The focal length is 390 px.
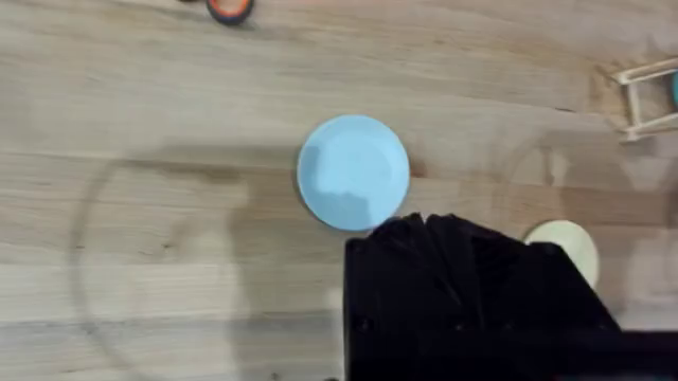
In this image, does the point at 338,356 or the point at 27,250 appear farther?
the point at 338,356

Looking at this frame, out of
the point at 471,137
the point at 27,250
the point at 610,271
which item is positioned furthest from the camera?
the point at 610,271

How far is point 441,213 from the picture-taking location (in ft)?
1.356

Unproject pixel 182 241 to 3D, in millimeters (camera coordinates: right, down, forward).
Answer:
(-137, 43, 345)

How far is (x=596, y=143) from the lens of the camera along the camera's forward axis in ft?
1.527

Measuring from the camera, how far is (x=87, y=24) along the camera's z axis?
1.072 feet

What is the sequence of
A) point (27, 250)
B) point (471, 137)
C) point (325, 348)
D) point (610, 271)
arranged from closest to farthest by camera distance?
point (27, 250), point (325, 348), point (471, 137), point (610, 271)

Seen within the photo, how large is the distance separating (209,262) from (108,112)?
156 millimetres

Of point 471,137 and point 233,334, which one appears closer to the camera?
point 233,334

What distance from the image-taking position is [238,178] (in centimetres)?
35.8

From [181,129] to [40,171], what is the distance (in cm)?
11.5

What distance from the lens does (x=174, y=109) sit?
34.4 centimetres

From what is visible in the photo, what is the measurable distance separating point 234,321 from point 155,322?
0.068 meters

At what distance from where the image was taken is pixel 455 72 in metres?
0.414

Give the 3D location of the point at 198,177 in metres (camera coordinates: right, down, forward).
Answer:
(-0.124, -0.015, 0.349)

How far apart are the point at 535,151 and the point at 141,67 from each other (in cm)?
41.7

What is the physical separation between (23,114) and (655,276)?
711mm

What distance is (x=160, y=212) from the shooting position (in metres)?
0.340

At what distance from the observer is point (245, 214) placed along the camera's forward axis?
0.359m

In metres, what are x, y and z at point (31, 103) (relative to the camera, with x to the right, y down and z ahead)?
(-0.250, -0.075, 0.316)

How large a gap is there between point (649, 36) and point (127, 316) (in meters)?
0.665

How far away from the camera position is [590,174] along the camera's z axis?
46.4cm

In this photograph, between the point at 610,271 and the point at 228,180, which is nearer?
the point at 228,180
